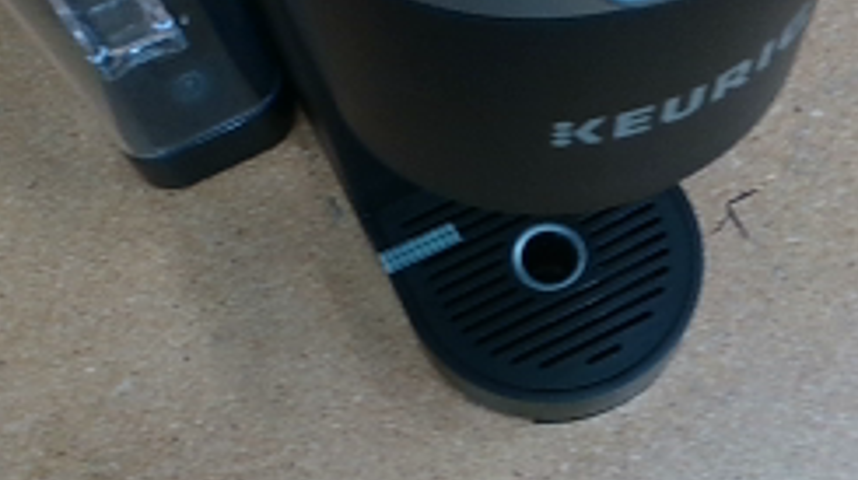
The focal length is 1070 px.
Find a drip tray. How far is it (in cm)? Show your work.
Location: (555, 320)
Opposite edges: (409, 307), (696, 303)
Apparent span = sqrt((696 - 409)^2 + (307 - 303)^2) = 287 px
True span: about 11.0 cm
Distance from the camera = focal length * true span / apparent span = 1070 * 11.0 / 287 = 41.0 cm
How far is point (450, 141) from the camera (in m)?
0.223
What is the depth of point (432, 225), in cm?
43.2
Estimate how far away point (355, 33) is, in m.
0.206
